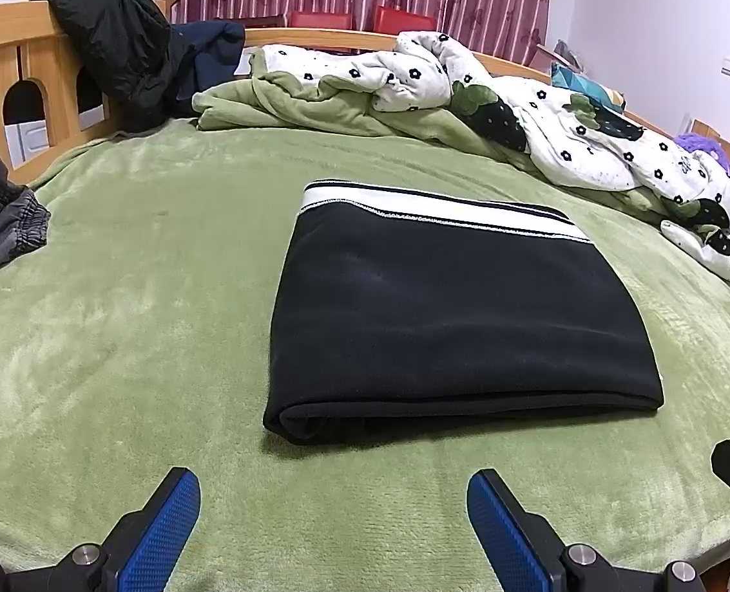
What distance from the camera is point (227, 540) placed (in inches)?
6.18

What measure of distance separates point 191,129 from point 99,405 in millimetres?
813

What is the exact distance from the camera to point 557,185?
794mm

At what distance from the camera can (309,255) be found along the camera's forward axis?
319 mm

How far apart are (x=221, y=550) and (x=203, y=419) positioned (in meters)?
0.08

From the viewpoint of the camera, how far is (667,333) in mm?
388

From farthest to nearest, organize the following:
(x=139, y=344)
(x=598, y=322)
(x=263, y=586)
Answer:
(x=598, y=322) > (x=139, y=344) > (x=263, y=586)

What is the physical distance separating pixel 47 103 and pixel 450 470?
898 mm

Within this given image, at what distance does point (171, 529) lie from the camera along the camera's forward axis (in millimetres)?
77

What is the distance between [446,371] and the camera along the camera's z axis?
220mm

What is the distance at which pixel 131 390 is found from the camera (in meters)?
0.22

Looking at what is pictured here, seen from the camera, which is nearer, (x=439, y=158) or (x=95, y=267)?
(x=95, y=267)

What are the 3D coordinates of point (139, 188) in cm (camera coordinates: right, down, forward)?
(-32.7, -17.4, 51.0)

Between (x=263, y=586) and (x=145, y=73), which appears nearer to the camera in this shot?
(x=263, y=586)

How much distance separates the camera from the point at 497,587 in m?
0.15

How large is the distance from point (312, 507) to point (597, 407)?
9.09 inches

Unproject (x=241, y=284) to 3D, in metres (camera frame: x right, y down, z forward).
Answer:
(-0.104, -0.011, 0.326)

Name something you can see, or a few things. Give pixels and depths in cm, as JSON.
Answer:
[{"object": "green plush bed", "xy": [96, 333], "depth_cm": 25.7}]
